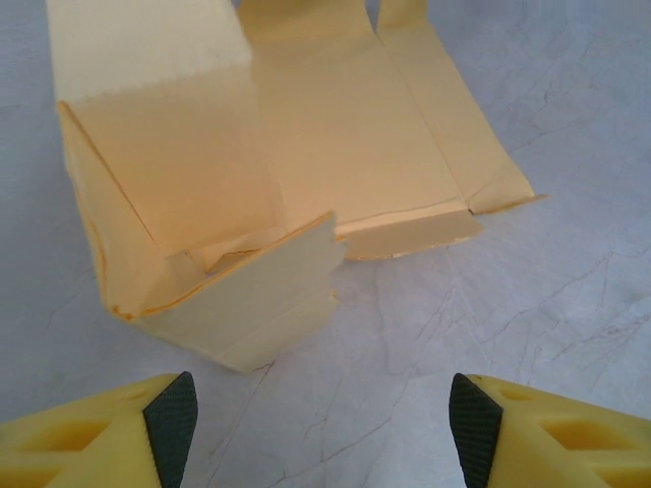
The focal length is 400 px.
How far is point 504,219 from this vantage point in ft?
0.715

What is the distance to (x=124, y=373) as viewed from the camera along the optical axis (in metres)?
0.147

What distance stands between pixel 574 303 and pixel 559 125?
0.442 ft

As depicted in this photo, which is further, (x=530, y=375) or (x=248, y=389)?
(x=530, y=375)

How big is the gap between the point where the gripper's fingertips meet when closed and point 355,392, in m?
0.072

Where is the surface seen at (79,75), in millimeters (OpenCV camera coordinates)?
(-44, -31, 73)

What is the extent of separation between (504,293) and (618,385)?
0.064 m

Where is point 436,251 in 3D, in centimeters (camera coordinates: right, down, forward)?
(5.8, 0.3, 19.9)

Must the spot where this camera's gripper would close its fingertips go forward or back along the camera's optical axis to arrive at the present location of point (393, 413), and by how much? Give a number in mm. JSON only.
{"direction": "forward", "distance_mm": 65}

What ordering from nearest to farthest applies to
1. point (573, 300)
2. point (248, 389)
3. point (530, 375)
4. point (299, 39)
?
1. point (248, 389)
2. point (530, 375)
3. point (573, 300)
4. point (299, 39)

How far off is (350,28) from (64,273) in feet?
0.730

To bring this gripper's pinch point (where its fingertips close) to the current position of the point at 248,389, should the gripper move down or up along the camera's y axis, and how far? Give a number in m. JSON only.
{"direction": "down", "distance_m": 0.020}

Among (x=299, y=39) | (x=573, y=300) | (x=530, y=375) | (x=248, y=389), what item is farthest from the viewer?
(x=299, y=39)

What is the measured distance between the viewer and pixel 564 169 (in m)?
0.247

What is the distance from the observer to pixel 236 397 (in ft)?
0.494

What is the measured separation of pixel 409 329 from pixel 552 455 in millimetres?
120

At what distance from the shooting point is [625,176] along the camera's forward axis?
0.254 meters

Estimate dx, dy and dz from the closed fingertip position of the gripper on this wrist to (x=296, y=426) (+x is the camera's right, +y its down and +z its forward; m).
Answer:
(-0.010, 0.033, 0.056)

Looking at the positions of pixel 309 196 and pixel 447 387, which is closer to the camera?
pixel 447 387

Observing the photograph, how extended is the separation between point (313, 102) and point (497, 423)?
201mm

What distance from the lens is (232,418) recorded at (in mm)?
147

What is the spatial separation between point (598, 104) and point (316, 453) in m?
0.307

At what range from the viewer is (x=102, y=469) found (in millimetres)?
56

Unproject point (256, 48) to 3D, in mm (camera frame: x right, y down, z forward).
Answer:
(-38, -121, 243)

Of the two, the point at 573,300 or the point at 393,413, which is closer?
the point at 393,413

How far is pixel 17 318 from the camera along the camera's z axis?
0.491 ft

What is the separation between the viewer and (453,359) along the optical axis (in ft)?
0.569
